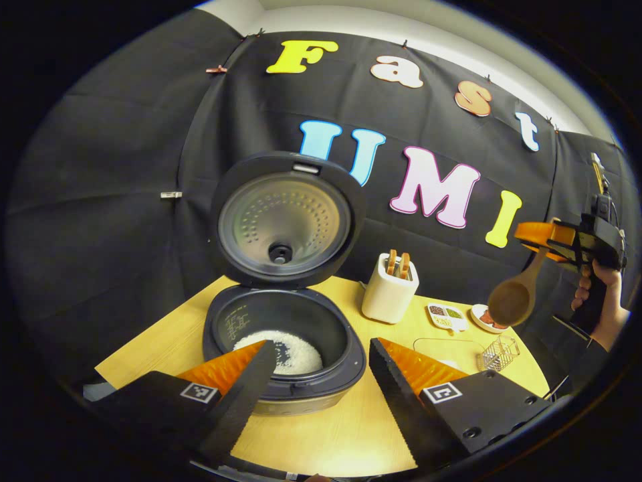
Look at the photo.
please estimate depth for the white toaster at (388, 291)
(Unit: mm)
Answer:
Estimated at 524 millimeters.
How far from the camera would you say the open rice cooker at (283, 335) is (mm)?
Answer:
The open rice cooker at (283, 335) sits about 380 millimeters away.
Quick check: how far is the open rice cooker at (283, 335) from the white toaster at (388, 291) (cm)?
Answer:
Around 29.7 centimeters, point to point.
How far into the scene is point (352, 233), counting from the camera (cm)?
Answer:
32.8 centimeters, roughly.
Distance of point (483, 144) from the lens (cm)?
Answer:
Looks like 59.2 centimeters.
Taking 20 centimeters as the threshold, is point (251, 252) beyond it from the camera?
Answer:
Yes.
